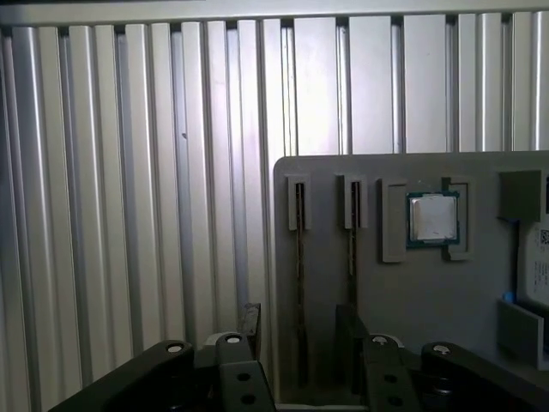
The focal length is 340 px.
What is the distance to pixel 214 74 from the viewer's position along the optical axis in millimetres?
242

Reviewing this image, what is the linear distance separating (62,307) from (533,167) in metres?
0.358

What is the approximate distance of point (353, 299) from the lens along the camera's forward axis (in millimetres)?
242

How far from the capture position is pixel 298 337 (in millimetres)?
237

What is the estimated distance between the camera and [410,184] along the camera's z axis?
0.775ft

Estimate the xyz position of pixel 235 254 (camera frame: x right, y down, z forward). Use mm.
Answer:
(-29, 33, 249)

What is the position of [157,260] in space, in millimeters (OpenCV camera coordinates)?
(-86, 37, 248)

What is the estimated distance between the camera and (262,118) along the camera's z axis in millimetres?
243

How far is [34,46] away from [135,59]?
72 mm

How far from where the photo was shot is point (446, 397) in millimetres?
101

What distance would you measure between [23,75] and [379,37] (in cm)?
25.6

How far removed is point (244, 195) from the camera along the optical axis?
0.246 meters

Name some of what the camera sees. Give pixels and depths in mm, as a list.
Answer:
- processor chip (433,219): 229 mm
- grey fixture (412,293): 243 mm
- ram (298,284): 243 mm

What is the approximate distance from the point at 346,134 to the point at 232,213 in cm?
10.0

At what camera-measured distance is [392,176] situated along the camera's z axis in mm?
236
